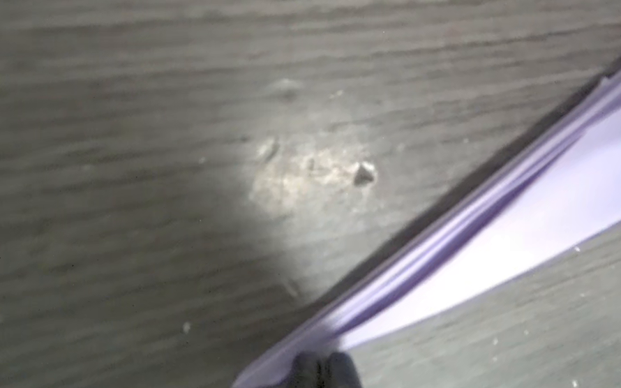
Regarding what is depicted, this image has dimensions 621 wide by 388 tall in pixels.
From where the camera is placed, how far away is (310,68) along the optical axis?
69mm

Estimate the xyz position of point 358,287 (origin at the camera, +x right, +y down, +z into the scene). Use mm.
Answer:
(10, 17, 97)

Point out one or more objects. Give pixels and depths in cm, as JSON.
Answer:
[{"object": "plane", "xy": [573, 187], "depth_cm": 10.6}]

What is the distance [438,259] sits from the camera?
3.97 inches

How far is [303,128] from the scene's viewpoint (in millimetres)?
74

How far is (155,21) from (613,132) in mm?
97

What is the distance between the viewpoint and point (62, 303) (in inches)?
2.89

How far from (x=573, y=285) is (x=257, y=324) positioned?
0.089m

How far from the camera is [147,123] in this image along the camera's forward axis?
0.210 feet

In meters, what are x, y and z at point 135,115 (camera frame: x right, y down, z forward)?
(-0.024, -0.010, 0.063)

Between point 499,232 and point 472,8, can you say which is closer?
point 472,8

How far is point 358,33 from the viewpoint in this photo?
6.9cm

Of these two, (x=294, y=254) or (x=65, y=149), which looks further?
(x=294, y=254)

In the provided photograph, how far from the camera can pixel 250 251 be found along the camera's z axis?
8.2 cm

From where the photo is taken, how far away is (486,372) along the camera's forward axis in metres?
0.134

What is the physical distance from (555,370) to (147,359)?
122 mm
